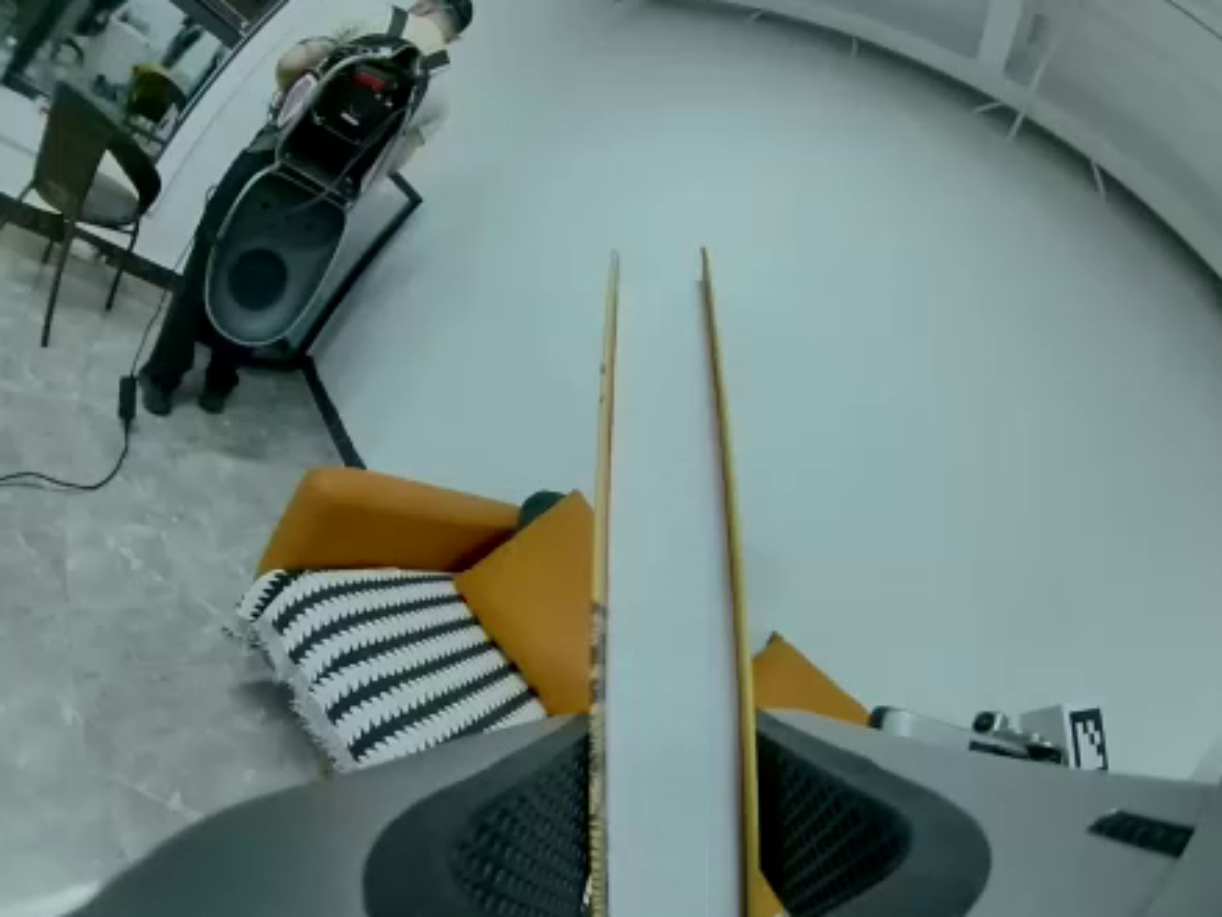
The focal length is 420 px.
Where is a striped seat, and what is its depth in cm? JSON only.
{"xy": [387, 651], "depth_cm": 61.5}
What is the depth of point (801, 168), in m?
1.182
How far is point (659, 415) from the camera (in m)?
0.112
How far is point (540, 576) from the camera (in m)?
0.925
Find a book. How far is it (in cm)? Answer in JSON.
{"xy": [667, 609], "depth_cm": 9.8}
